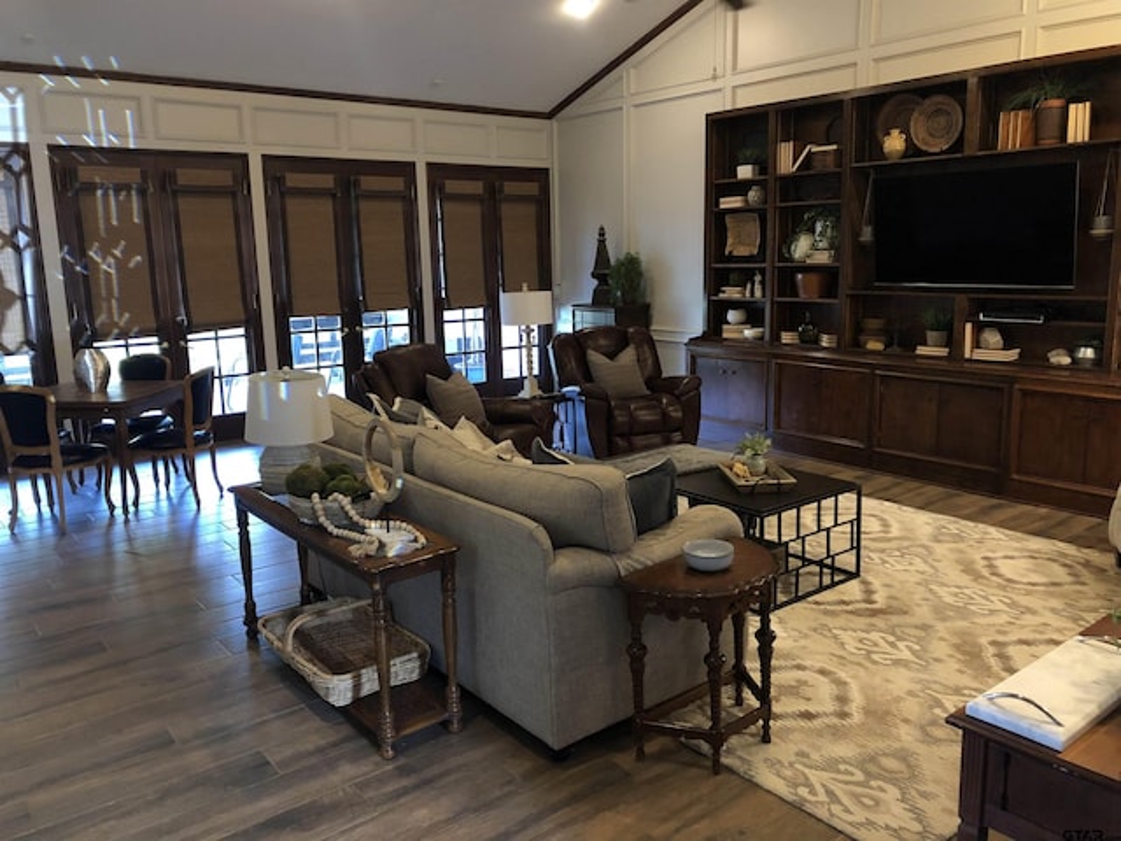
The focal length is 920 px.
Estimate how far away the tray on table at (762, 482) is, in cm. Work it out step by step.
Opposite edges: (722, 475), (796, 478)
Real span ≈ 35.0 cm
Span in the image = √((796 - 722)² + (478 - 475)²) = 74 px
Depth = focal length × real span / span in the image = 920 × 35.0 / 74 = 435.1 cm
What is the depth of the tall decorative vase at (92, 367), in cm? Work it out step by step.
Opposite edges: (92, 347), (92, 393)
Real span ≈ 30.7 cm
Span in the image = 393 - 347 = 46 px
Depth = focal length × real span / span in the image = 920 × 30.7 / 46 = 614.0 cm
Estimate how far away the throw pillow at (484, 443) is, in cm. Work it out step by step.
Opposite edges: (454, 426), (529, 463)
Real span ≈ 34.5 cm
Span in the image = √((529 - 454)² + (463 - 426)²) = 84 px
Depth = focal length × real span / span in the image = 920 × 34.5 / 84 = 377.9 cm
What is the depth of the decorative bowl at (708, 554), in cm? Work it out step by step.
Opposite edges: (683, 556), (734, 556)
Real span ≈ 15.7 cm
Span in the image = 734 - 683 = 51 px
Depth = focal length × real span / span in the image = 920 × 15.7 / 51 = 283.2 cm
